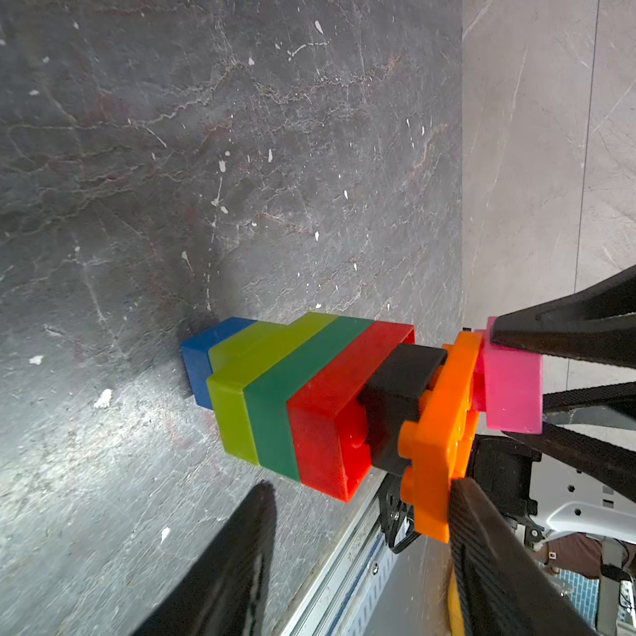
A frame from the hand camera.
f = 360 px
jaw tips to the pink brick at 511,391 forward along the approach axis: 0.037 m
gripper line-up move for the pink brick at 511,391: 0.053 m to the right, 0.005 m up
